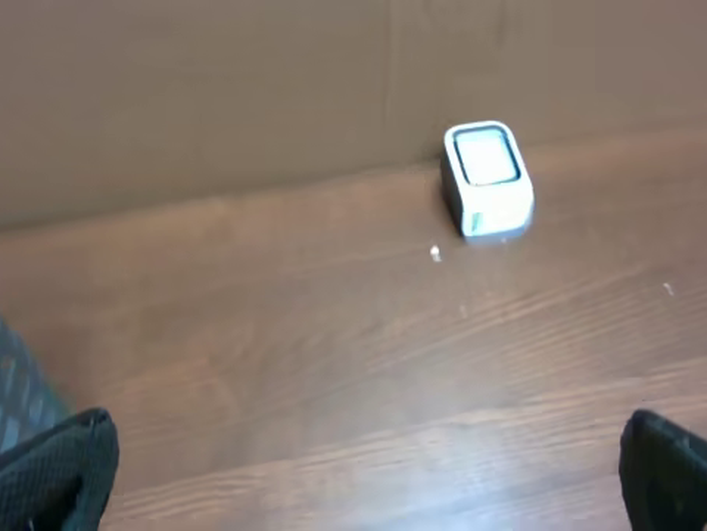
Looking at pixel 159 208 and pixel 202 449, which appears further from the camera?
pixel 159 208

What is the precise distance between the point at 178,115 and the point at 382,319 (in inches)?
13.88

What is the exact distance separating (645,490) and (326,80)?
583mm

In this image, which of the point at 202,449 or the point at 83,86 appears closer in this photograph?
the point at 202,449

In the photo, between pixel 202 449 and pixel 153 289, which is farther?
pixel 153 289

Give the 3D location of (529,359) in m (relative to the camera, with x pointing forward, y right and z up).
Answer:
(0.497, 0.185, -0.098)

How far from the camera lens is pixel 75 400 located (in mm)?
486

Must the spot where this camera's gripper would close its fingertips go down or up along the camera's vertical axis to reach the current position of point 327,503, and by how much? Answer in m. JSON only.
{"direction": "down", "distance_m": 0.173}

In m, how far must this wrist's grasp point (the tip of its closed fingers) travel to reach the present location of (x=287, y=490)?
0.371

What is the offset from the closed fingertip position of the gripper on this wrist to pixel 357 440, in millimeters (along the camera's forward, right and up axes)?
(354, 3, -130)

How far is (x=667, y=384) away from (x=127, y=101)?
669 mm

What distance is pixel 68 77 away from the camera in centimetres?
53.5

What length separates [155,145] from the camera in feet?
2.019

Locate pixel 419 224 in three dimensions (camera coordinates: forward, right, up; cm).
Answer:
(62.9, 8.6, 5.3)

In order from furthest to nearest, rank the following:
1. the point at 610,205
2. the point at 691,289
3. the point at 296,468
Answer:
the point at 610,205, the point at 691,289, the point at 296,468

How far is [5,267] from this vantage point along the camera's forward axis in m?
0.608

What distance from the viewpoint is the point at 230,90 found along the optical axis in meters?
0.580

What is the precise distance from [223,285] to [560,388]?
1.281ft

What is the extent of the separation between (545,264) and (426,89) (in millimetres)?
272

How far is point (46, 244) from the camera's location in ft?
2.076

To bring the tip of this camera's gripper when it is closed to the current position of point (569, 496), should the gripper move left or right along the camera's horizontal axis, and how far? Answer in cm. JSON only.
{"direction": "right", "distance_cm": 18.7}

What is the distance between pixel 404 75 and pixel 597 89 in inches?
11.51

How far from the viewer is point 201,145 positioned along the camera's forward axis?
0.627m

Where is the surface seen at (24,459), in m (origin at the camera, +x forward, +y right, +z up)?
(0.073, -0.050, -0.030)

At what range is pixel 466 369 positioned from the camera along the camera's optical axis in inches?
19.37

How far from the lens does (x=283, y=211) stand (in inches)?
25.80

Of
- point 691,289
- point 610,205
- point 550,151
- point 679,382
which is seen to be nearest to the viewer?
point 679,382
